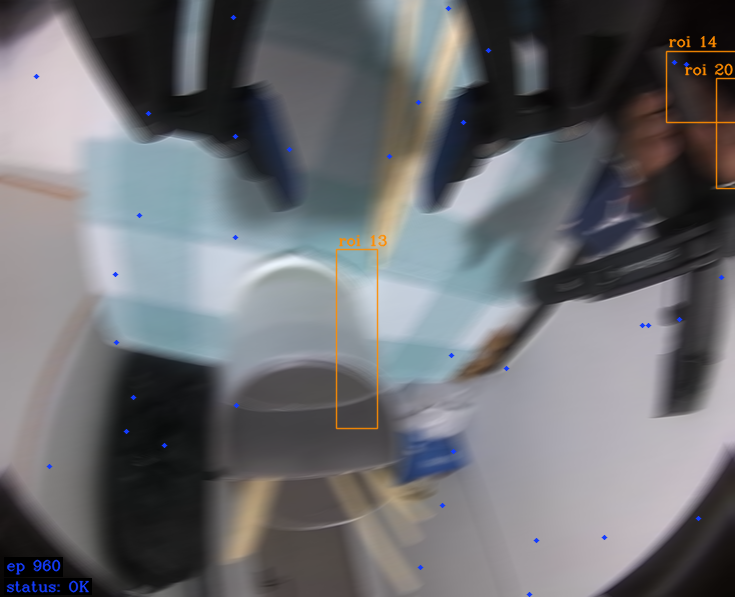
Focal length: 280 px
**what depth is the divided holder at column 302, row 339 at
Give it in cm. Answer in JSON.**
{"result_cm": 14.3}

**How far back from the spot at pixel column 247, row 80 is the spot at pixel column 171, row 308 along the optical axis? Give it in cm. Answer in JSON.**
{"result_cm": 9.0}

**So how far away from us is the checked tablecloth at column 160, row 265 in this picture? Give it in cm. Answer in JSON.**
{"result_cm": 19.0}

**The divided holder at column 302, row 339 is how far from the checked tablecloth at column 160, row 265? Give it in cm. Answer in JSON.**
{"result_cm": 14.7}

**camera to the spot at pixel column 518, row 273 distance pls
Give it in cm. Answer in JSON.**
{"result_cm": 26.6}

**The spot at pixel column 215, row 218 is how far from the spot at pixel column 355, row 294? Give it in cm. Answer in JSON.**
{"result_cm": 12.1}

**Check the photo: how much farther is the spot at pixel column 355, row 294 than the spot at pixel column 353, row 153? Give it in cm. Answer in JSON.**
{"result_cm": 5.1}

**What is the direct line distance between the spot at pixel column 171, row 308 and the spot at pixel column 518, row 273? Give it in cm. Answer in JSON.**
{"result_cm": 34.5}

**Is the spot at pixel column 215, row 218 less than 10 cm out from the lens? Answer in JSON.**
{"result": false}

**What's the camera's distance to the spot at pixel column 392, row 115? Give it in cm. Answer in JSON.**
{"result_cm": 15.7}

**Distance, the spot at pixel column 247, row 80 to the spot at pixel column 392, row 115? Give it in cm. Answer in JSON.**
{"result_cm": 9.3}

